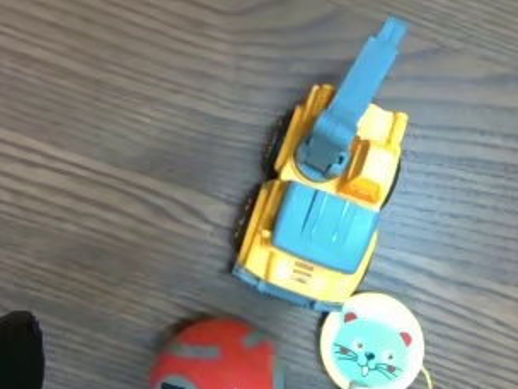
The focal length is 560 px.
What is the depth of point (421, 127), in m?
0.311
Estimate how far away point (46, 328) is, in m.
0.264
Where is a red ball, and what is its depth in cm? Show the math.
Pixel: (217, 374)
Opposite edges: (150, 384), (283, 384)
Size in the image = 283 - 150 = 133 px
True size ~ 5.5 cm
Distance from the camera = focal length * true size / size in the image = 560 * 5.5 / 133 = 23.2 cm
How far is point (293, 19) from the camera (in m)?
0.310
